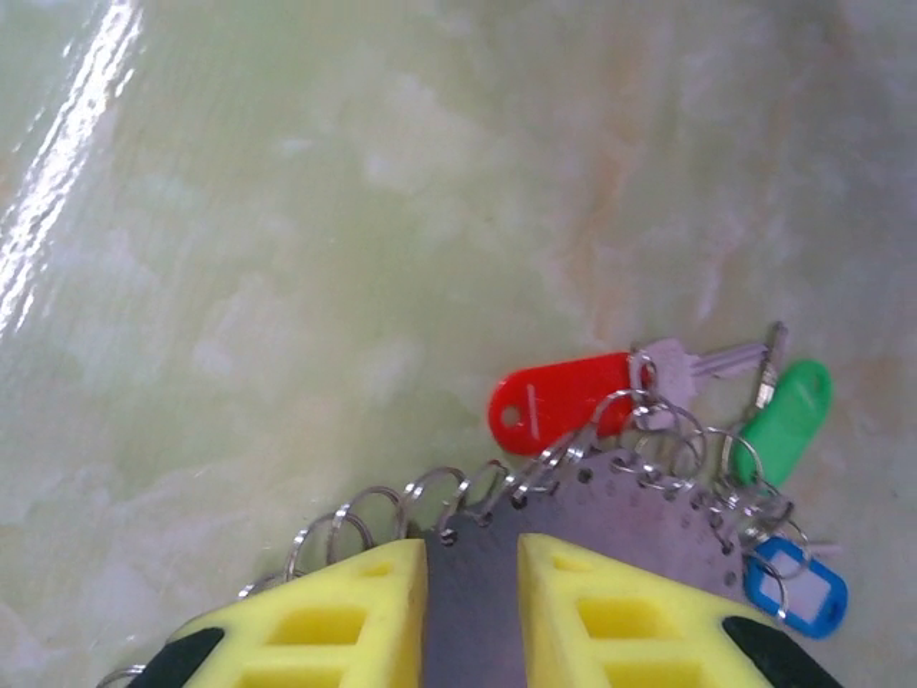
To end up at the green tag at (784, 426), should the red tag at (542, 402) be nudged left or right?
right
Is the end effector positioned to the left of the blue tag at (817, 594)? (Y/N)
Y
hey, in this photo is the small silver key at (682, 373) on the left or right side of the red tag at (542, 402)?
right
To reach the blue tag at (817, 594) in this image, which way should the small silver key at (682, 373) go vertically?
down
